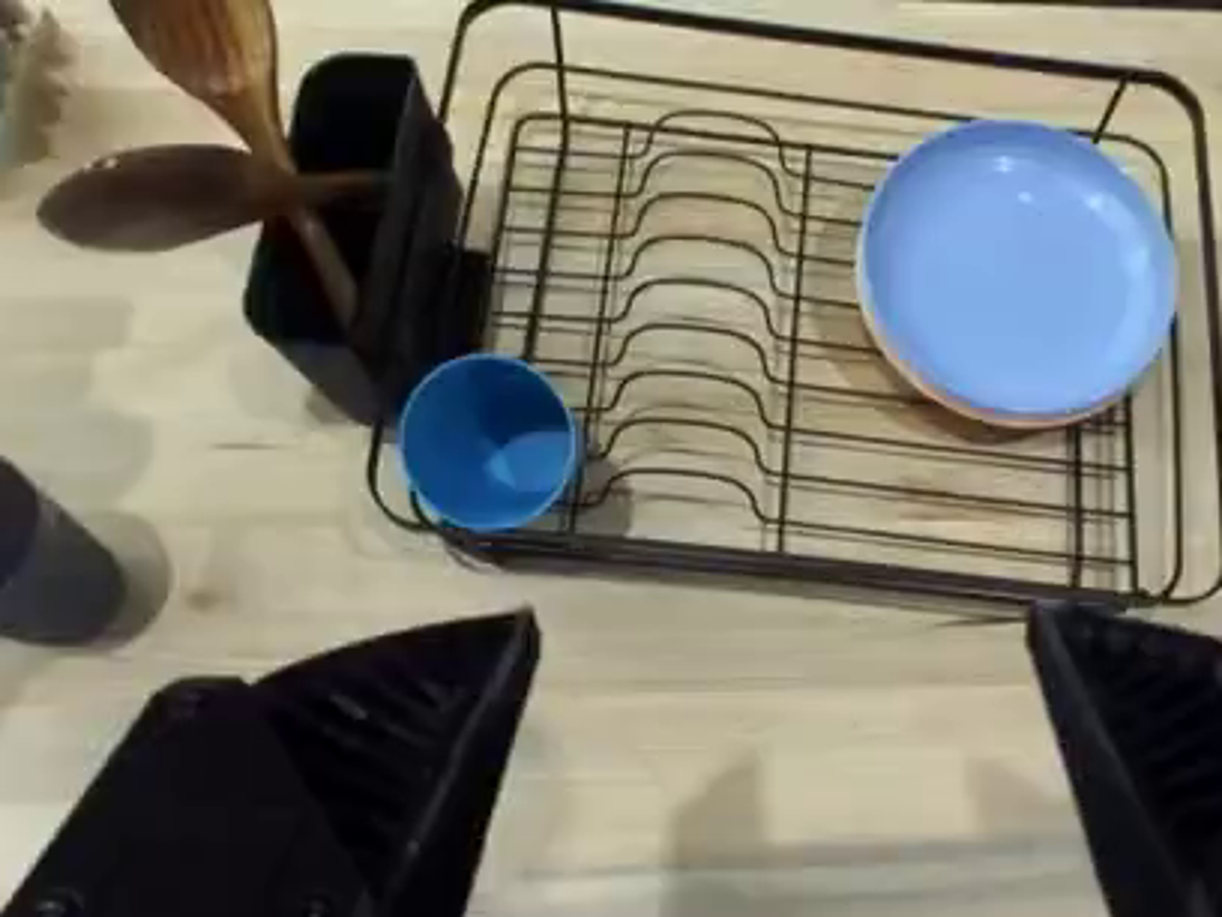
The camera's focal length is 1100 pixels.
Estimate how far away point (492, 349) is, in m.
0.612
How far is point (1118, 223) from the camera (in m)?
0.612
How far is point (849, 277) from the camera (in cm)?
64.6
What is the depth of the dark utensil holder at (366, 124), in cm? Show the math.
True size ~ 16.9 cm
Edge pixels: (330, 59), (370, 419)
Size in the image = sqrt((370 - 330)**2 + (419 - 59)**2) = 362 px
Depth = focal length * true size / size in the image = 1100 * 16.9 / 362 = 51.4 cm
